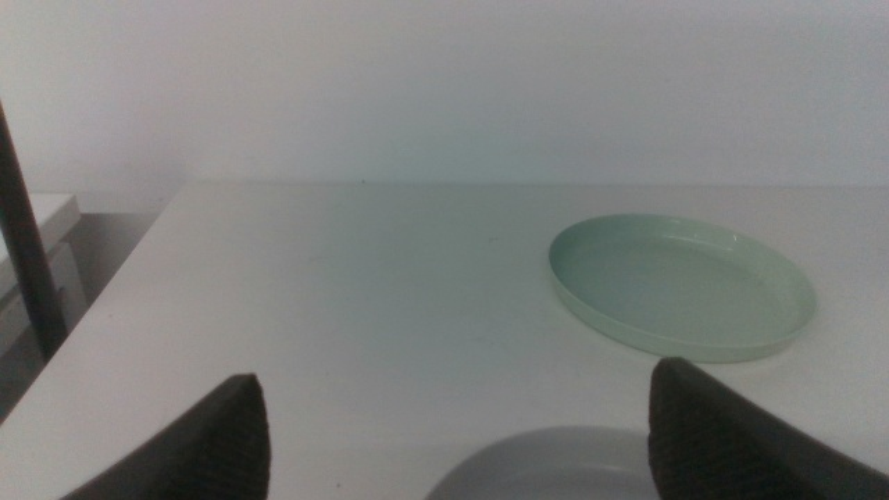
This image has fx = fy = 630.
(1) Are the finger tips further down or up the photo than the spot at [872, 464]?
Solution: In the photo, the finger tips appear further up.
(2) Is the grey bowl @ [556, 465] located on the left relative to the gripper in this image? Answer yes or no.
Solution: no
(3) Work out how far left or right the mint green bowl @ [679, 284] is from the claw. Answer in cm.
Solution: Relative to the jaws, the side-to-side position of the mint green bowl @ [679, 284] is 17.5 cm to the right.
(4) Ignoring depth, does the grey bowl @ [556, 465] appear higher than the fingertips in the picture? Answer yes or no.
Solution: No.
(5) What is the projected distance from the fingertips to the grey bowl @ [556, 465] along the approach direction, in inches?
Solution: Ignoring sideways offset, the grey bowl @ [556, 465] is ahead of the fingertips along the gripper's axis by 5.8 in.
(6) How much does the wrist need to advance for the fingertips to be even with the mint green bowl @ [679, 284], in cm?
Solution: Looking down the gripper's axis, the fingertips are behind the mint green bowl @ [679, 284] by 33.3 cm.
